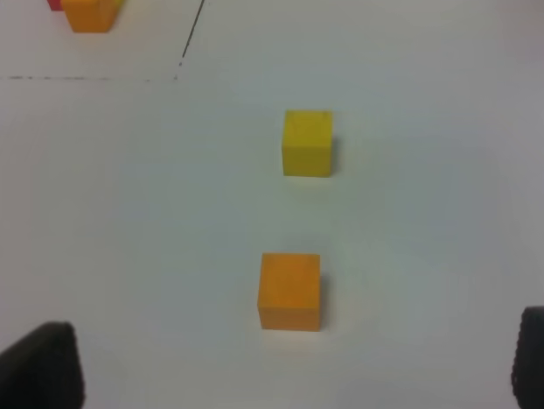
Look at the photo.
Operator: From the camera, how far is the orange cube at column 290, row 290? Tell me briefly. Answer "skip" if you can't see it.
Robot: Maybe 35.0 cm.
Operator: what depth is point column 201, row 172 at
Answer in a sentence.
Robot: I'd say 46.3 cm.
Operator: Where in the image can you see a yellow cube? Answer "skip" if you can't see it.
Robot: column 309, row 142
